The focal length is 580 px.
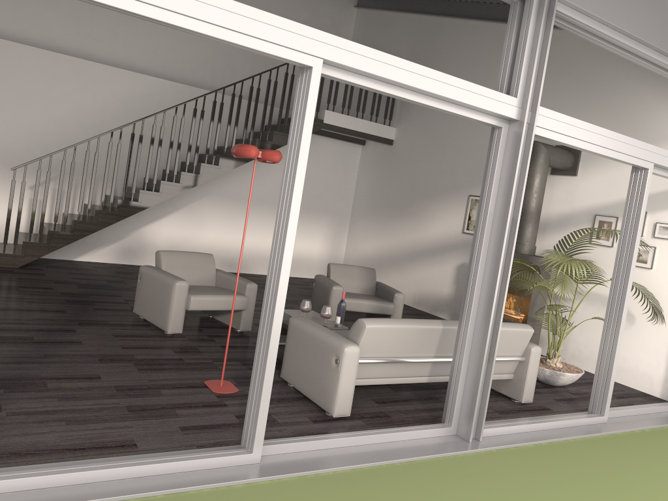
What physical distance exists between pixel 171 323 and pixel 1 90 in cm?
496

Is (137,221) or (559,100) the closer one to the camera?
(559,100)

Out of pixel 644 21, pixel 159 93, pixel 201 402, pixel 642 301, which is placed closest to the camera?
pixel 201 402

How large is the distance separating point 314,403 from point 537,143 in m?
4.39

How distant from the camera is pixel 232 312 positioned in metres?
4.25

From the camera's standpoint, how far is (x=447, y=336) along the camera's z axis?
4456mm

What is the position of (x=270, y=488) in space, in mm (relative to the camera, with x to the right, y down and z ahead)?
(-323, 1320, 2933)

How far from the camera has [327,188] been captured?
10996 mm

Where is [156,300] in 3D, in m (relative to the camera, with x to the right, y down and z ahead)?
(-1.73, 0.70, 5.62)

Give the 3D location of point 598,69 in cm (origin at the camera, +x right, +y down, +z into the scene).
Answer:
(325, -195, 711)

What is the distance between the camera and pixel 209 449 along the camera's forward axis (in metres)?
3.21

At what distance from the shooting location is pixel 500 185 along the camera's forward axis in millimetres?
3947

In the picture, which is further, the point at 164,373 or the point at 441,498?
the point at 164,373

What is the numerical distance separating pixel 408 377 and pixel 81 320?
3.16 metres

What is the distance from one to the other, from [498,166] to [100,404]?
3.02 meters

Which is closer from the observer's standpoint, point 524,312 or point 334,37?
point 334,37

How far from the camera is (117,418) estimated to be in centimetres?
347

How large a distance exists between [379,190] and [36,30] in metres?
6.21

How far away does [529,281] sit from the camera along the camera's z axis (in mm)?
6392

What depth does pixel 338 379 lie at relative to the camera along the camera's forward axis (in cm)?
396

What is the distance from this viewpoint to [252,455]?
3.11 metres

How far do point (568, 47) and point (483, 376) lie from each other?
5.28m

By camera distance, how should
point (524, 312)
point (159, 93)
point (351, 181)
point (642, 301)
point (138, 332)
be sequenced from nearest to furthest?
point (138, 332) → point (642, 301) → point (524, 312) → point (159, 93) → point (351, 181)
